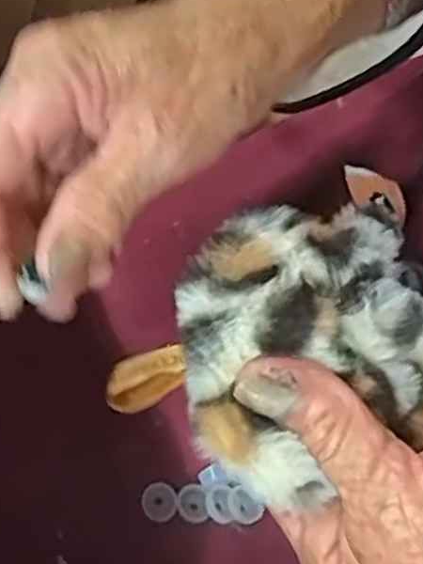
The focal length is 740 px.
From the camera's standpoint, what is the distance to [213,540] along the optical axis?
356 mm

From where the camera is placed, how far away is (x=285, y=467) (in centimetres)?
22.2

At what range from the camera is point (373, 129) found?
1.163 feet

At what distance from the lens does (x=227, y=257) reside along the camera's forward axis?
243 millimetres

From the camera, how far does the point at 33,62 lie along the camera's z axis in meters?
0.210

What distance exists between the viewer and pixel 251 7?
0.226 meters

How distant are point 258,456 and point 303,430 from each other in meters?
0.015

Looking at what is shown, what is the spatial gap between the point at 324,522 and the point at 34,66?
0.157 m

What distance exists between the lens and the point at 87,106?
0.218m

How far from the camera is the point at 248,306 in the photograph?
23.2 centimetres

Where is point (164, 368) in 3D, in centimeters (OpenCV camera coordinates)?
(-1.6, 2.7, 24.3)

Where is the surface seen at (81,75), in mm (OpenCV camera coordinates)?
(-38, -61, 211)

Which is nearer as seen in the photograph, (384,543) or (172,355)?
(384,543)

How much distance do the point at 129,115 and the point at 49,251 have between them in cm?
4.7

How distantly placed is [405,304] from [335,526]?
0.069 m

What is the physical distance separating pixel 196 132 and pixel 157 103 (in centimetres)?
1.5

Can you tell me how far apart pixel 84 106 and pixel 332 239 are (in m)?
0.087

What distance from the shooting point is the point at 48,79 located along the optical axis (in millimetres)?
210

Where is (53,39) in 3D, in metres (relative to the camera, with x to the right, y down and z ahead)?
(-0.047, -0.073, 0.212)
